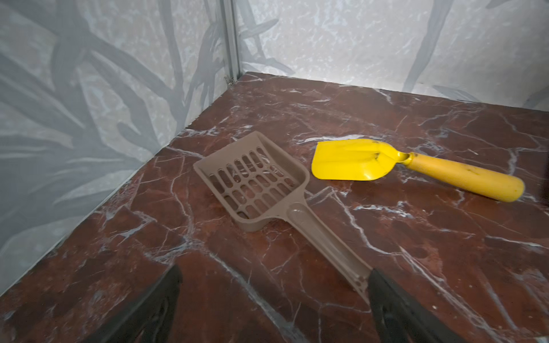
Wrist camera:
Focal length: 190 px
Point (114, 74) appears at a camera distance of 246 mm.
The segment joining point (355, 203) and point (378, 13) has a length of 350 mm.
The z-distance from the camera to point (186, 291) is 146 mm.
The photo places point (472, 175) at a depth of 191 mm.
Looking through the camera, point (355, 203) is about 201 mm away.
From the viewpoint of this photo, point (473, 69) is 354 mm away.
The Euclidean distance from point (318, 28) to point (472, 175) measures 355 mm.
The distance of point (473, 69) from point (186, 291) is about 548 mm.
